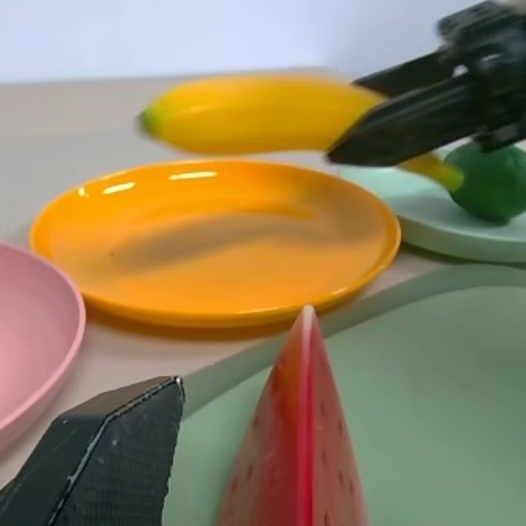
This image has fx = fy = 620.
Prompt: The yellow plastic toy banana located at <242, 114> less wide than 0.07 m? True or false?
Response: true

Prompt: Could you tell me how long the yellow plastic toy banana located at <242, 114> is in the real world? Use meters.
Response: 0.095 m

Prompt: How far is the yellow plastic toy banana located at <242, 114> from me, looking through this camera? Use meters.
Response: 0.251 m

